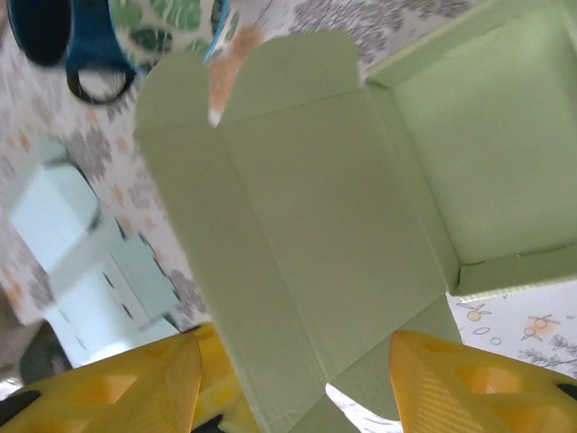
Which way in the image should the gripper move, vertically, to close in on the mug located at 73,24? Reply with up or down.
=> Up.
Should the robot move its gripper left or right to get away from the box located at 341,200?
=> Left.
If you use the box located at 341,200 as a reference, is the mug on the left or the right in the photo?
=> Left.
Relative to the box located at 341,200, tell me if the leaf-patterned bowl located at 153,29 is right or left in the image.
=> Left.
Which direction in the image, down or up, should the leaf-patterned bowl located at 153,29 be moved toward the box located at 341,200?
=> Down.
